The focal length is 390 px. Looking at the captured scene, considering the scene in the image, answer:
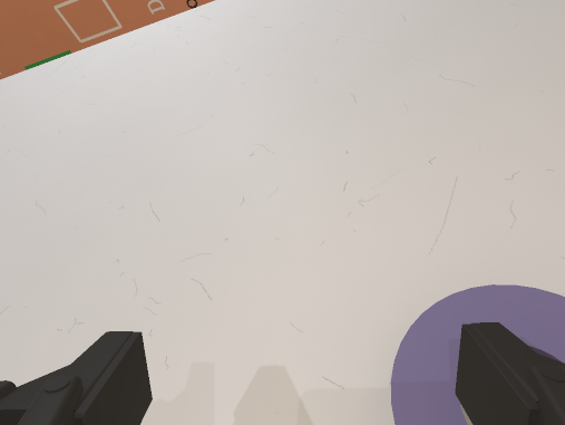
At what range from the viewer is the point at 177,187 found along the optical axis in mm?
220

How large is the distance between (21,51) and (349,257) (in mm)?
565

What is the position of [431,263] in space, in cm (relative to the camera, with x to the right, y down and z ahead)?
(5.9, 2.0, 15.2)

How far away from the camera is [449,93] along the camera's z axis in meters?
0.203

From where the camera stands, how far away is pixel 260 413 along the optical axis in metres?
0.137

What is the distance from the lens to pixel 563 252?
140 millimetres

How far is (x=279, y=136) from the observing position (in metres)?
0.221

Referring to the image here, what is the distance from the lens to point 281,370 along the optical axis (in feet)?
0.472

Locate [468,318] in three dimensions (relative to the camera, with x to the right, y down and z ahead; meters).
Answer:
(0.057, 0.033, 0.118)

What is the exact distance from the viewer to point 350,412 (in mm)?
129

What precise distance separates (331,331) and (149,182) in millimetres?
142

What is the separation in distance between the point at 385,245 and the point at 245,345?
0.230 ft

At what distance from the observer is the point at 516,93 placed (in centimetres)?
19.0

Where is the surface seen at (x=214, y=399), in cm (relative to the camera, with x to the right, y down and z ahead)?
(-2.6, 7.1, 14.5)

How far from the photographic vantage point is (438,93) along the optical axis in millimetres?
205

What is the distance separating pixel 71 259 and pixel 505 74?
0.811ft
